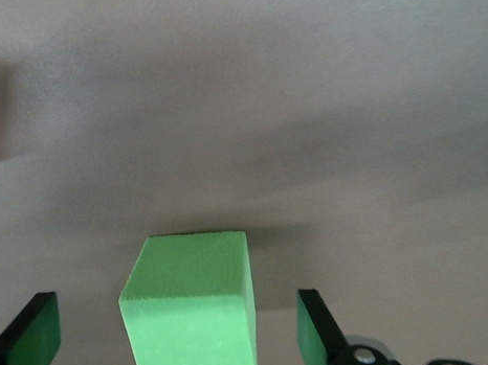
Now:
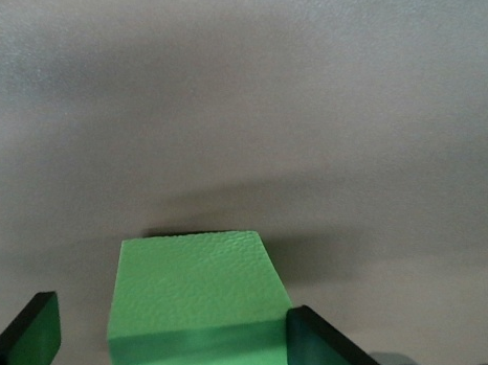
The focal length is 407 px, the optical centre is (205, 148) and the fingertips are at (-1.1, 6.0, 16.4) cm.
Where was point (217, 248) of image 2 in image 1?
[211, 244]
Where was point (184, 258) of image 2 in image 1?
[184, 251]
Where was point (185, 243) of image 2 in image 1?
[190, 240]
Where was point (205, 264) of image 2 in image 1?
[198, 255]
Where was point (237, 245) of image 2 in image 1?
[226, 241]
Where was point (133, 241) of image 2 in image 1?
[154, 238]
